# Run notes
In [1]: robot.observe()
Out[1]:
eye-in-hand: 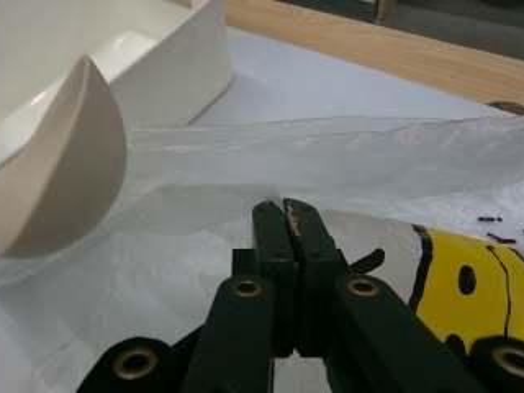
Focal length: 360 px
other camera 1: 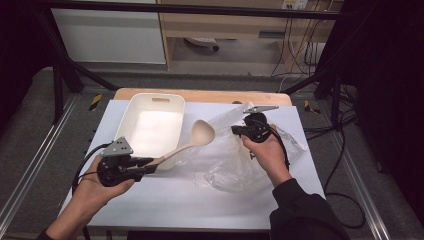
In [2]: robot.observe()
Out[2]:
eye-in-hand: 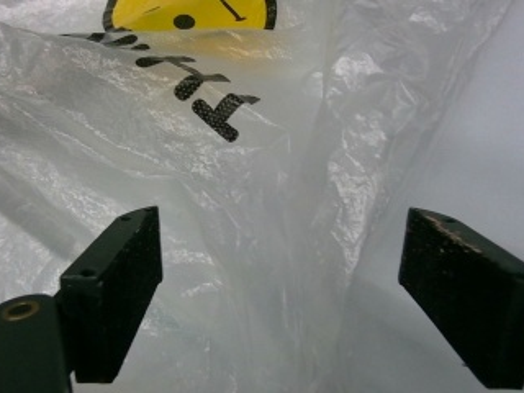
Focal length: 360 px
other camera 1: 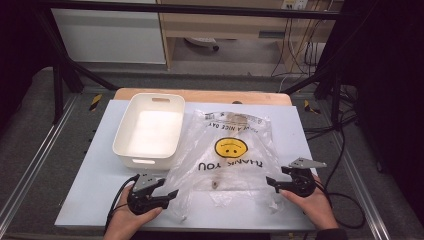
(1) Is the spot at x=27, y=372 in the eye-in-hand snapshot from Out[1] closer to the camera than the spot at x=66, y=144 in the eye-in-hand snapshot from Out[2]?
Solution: No.
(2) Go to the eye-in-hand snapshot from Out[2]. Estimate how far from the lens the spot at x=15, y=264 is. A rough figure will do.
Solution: Approximately 15 cm.
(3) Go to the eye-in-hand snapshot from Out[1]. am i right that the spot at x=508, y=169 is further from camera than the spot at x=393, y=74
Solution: No.
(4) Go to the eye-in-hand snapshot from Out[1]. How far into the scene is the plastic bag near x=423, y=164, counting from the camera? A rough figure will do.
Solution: Approximately 27 cm.
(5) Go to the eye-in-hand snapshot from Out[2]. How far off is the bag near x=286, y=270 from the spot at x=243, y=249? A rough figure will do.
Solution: Approximately 2 cm.
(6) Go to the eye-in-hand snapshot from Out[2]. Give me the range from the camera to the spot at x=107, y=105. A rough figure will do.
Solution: Approximately 18 cm.
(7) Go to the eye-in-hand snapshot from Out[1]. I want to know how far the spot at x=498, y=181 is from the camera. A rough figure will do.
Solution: Approximately 26 cm.
